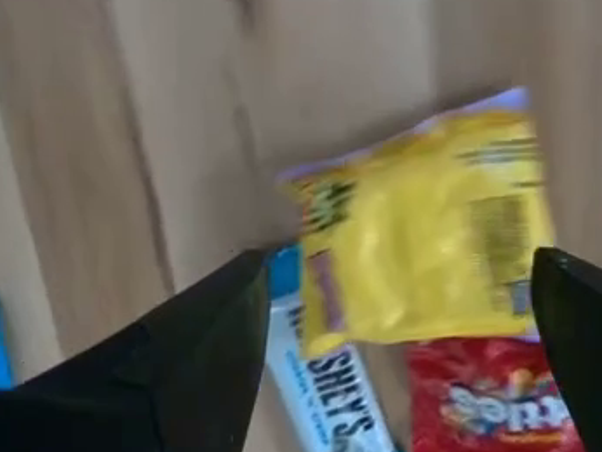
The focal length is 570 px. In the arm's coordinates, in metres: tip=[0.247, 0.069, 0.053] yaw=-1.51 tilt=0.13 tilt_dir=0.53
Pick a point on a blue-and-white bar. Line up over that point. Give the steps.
Blue-and-white bar: pixel (331, 393)
Where the gripper would land: (406, 208)
Error right in the image ≈ -0.022 m
Error up in the image ≈ -0.068 m
Image right, in the arm's axes = (cos(yaw), sin(yaw)) = (cos(-1.51), sin(-1.51)) = (0.061, -0.998)
Image up, in the arm's axes = (-sin(yaw), cos(yaw)) = (0.998, 0.061)
Move = error right × image right + error up × image up = -0.022 × (0.061, -0.998) + (-0.068) × (0.998, 0.061) = (-0.069, 0.018) m
New position = tip + move = (0.247, 0.069) + (-0.069, 0.018) = (0.178, 0.087) m
Length of the move = √((-0.069)² + 0.018²) = 0.071 m
Already lined up (within 0.02 m)? 0.071 ≥ 0.02, so no
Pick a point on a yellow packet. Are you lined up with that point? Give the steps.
Yellow packet: pixel (428, 225)
Where the gripper would land: (406, 208)
Error right in the image ≈ 0.006 m
Error up in the image ≈ -0.004 m
Image right, in the arm's axes = (cos(yaw), sin(yaw)) = (cos(-1.51), sin(-1.51)) = (0.061, -0.998)
Image up, in the arm's axes = (-sin(yaw), cos(yaw)) = (0.998, 0.061)
Move = error right × image right + error up × image up = 0.006 × (0.061, -0.998) + (-0.004) × (0.998, 0.061) = (-0.004, -0.006) m
New position = tip + move = (0.247, 0.069) + (-0.004, -0.006) = (0.243, 0.063) m
Length of the move = √((-0.004)² + (-0.006)²) = 0.007 m
Lined up (within 0.02 m)? 0.007 < 0.02, so yes
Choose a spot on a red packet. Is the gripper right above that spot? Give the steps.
Red packet: pixel (498, 405)
Where the gripper would land: (406, 208)
Error right in the image ≈ 0.030 m
Error up in the image ≈ -0.068 m
Image right, in the arm's axes = (cos(yaw), sin(yaw)) = (cos(-1.51), sin(-1.51)) = (0.061, -0.998)
Image up, in the arm's axes = (-sin(yaw), cos(yaw)) = (0.998, 0.061)
Move = error right × image right + error up × image up = 0.030 × (0.061, -0.998) + (-0.068) × (0.998, 0.061) = (-0.066, -0.034) m
New position = tip + move = (0.247, 0.069) + (-0.066, -0.034) = (0.181, 0.035) m
Length of the move = √((-0.066)² + (-0.034)²) = 0.074 m
Lined up (within 0.02 m)? 0.074 ≥ 0.02, so no
